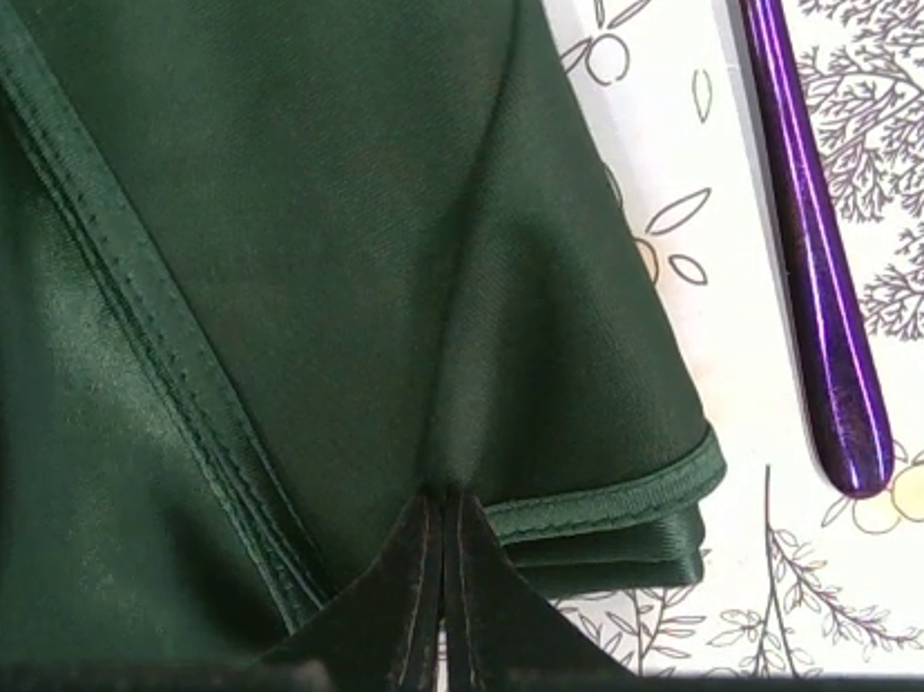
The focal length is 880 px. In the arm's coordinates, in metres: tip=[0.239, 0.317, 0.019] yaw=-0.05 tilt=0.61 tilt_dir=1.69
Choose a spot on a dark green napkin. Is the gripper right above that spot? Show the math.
Dark green napkin: at (181, 233)
Going straight down, the gripper lands at: (448, 509)
Error right in the image ≈ -0.044 m
Error up in the image ≈ 0.047 m
Image right, in the arm's axes = (cos(yaw), sin(yaw)) = (cos(-0.05), sin(-0.05)) = (0.999, -0.050)
Image up, in the arm's axes = (-sin(yaw), cos(yaw)) = (0.050, 0.999)
Move = error right × image right + error up × image up = -0.044 × (0.999, -0.050) + 0.047 × (0.050, 0.999) = (-0.042, 0.049) m
Goal = tip + move = (0.239, 0.317) + (-0.042, 0.049) = (0.197, 0.366) m
Length of the move = √((-0.042)² + 0.049²) = 0.065 m
Lined up (within 0.02 m)? 0.065 ≥ 0.02, so no
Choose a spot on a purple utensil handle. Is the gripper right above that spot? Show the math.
Purple utensil handle: at (847, 416)
Going straight down, the gripper lands at: (448, 509)
Error right in the image ≈ 0.064 m
Error up in the image ≈ 0.019 m
Image right, in the arm's axes = (cos(yaw), sin(yaw)) = (cos(-0.05), sin(-0.05)) = (0.999, -0.050)
Image up, in the arm's axes = (-sin(yaw), cos(yaw)) = (0.050, 0.999)
Move = error right × image right + error up × image up = 0.064 × (0.999, -0.050) + 0.019 × (0.050, 0.999) = (0.065, 0.016) m
Goal = tip + move = (0.239, 0.317) + (0.065, 0.016) = (0.304, 0.333) m
Length of the move = √(0.065² + 0.016²) = 0.067 m
Lined up (within 0.02 m)? 0.067 ≥ 0.02, so no
